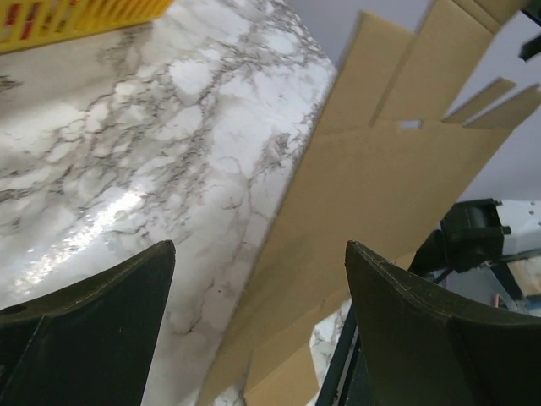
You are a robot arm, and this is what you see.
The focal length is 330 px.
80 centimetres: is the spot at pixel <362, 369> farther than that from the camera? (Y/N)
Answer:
N
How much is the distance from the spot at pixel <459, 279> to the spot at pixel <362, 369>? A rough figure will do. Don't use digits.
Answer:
thirty-seven centimetres
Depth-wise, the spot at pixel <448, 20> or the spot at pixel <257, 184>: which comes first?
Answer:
the spot at pixel <448, 20>
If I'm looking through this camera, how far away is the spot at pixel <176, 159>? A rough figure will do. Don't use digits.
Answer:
thirty-two centimetres
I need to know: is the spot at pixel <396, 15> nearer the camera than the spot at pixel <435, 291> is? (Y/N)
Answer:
N
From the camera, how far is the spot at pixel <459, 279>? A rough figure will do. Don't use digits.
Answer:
sixty-four centimetres
